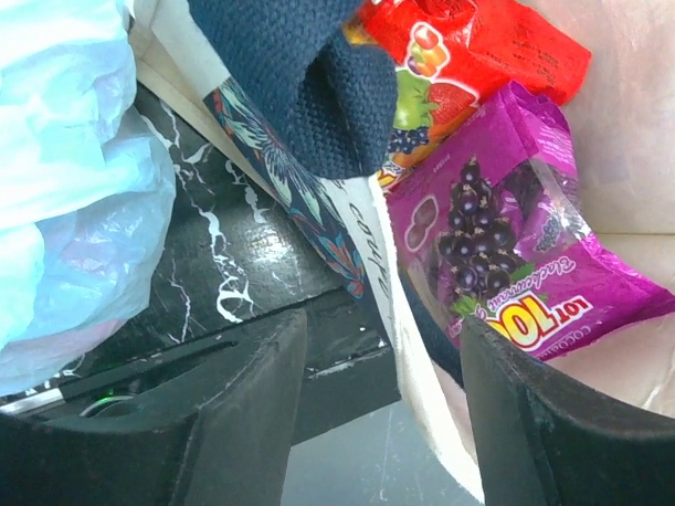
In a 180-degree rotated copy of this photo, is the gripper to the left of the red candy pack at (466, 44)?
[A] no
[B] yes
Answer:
A
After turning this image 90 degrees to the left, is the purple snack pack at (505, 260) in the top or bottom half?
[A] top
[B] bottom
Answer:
A
